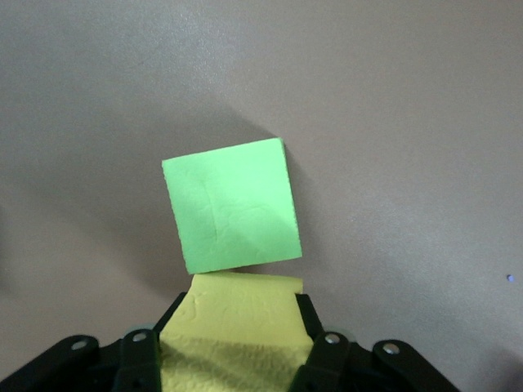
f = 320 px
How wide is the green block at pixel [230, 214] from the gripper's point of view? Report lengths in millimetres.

59 millimetres

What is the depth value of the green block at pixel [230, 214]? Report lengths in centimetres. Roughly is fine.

16 centimetres

